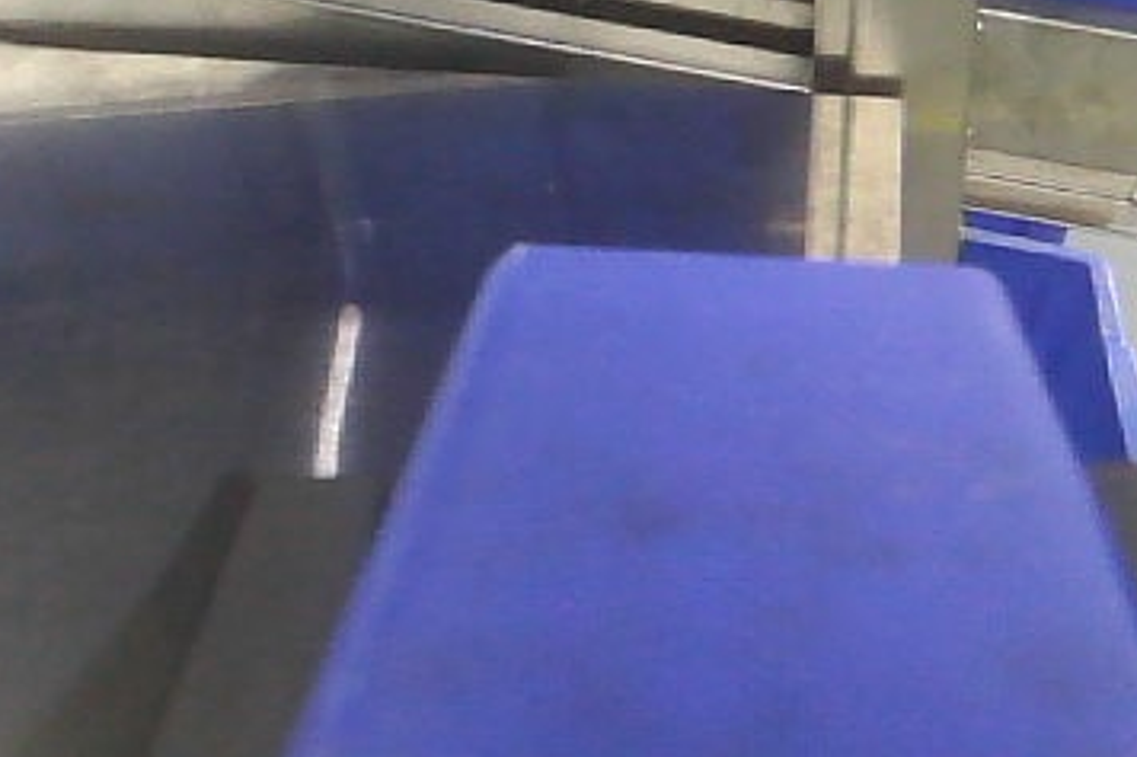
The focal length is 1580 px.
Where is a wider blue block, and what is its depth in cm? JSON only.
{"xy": [745, 653], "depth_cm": 7.7}
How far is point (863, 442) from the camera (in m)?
0.093
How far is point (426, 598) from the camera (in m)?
0.080
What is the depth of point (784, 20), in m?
0.652
